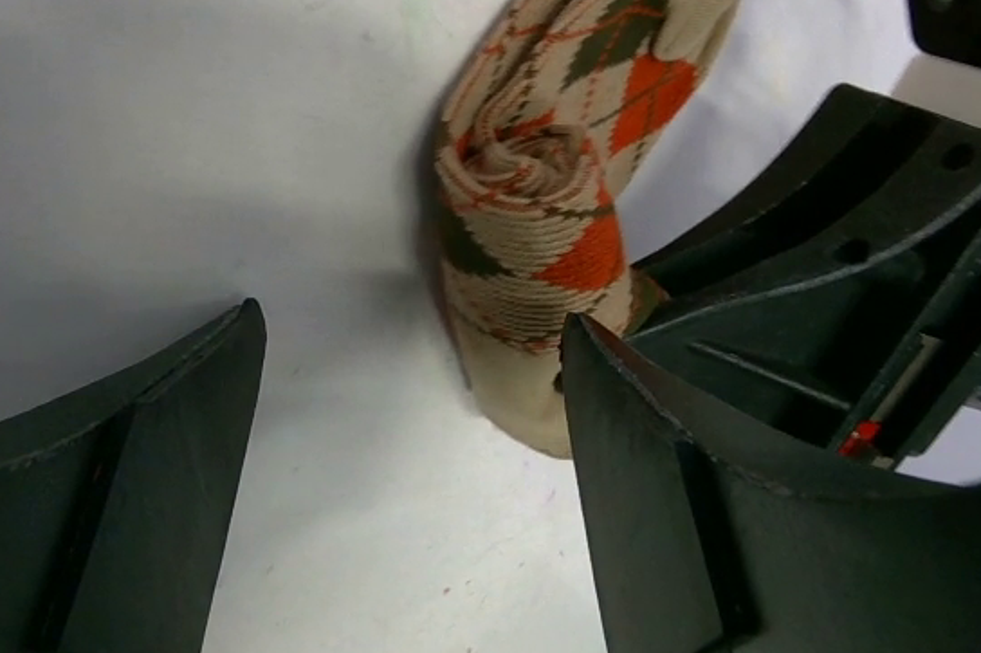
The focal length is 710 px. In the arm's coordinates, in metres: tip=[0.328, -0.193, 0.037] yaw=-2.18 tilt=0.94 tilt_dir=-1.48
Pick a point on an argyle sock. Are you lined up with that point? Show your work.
Argyle sock: at (605, 45)
Going straight down, the gripper lands at: (329, 287)
Gap right in the image ≈ 0.082 m
Gap up in the image ≈ 0.054 m
Image right, in the arm's axes = (cos(yaw), sin(yaw)) = (cos(-2.18), sin(-2.18)) = (-0.572, -0.820)
Image up, in the arm's axes = (-sin(yaw), cos(yaw)) = (0.820, -0.572)
Move = gap right · image right + gap up · image up = 0.082 · (-0.572, -0.820) + 0.054 · (0.820, -0.572) = (-0.003, -0.098) m
Goal = tip + move = (0.328, -0.193) + (-0.003, -0.098) = (0.325, -0.291) m
Length of the move = √((-0.003)² + (-0.098)²) = 0.098 m
Lined up (within 0.02 m)? 0.098 ≥ 0.02, so no
